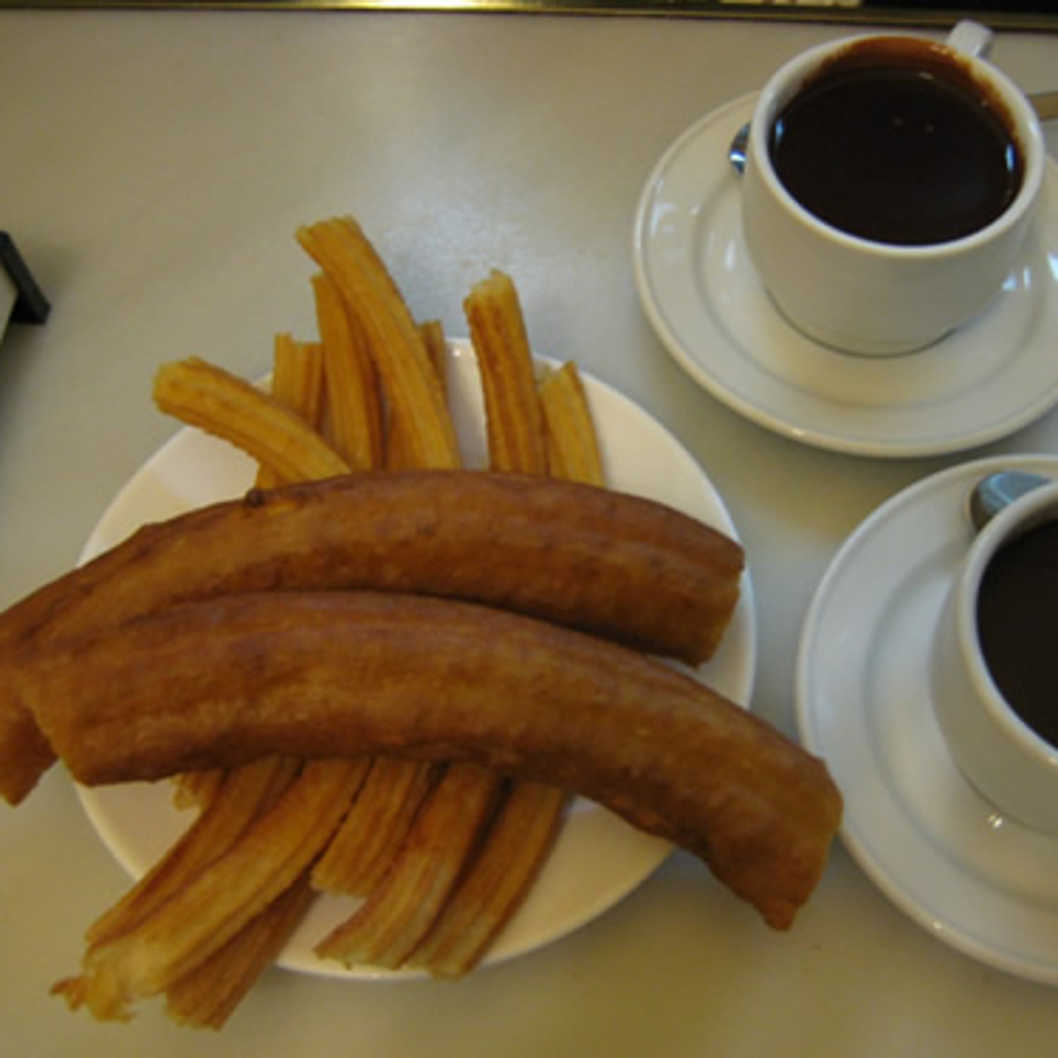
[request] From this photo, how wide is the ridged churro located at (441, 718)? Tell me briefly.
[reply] Just about 3.8 cm.
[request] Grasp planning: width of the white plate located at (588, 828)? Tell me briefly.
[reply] About 18.8 cm.
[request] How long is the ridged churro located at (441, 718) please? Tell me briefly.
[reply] It comes to about 20.2 cm.
